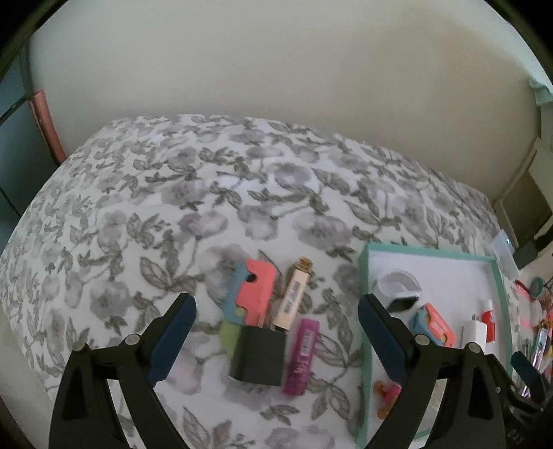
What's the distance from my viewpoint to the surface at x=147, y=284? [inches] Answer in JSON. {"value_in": 8.6}
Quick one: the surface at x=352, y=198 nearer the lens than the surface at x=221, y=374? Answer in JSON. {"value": false}
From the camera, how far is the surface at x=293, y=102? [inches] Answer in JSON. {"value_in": 16.7}
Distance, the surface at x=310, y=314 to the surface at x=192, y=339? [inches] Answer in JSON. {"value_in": 5.0}
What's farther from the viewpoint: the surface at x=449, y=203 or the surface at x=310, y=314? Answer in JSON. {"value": "surface at x=449, y=203"}
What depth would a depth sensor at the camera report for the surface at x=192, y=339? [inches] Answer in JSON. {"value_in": 7.5}
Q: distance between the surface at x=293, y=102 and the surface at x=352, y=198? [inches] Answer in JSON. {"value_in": 11.5}
